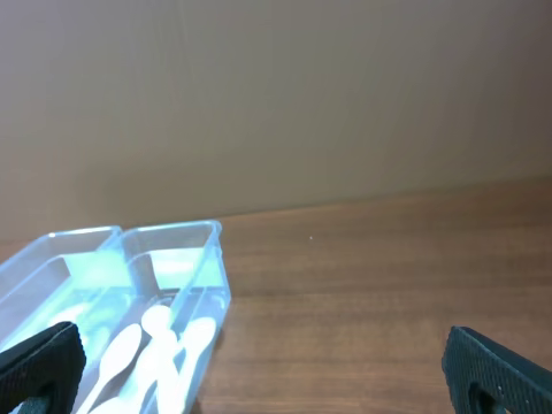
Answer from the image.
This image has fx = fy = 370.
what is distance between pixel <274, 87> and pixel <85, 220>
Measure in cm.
45.8 cm
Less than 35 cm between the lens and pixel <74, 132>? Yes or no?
no
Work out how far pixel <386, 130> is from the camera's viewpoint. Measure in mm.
573 mm
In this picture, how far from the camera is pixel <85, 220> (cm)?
72.6 cm
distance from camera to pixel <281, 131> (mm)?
594 mm
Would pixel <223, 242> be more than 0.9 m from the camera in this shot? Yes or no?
no
